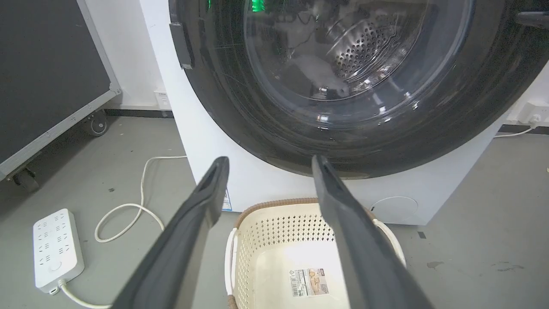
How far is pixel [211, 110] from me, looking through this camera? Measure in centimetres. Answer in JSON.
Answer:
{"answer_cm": 35.8}
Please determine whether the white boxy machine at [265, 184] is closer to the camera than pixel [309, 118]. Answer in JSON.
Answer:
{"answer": false}
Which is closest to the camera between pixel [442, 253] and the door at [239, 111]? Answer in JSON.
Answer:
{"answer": "door at [239, 111]"}
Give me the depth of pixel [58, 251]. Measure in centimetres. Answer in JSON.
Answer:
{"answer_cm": 50.7}
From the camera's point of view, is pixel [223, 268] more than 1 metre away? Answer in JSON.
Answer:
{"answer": false}
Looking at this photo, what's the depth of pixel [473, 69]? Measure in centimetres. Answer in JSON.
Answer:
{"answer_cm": 26.9}
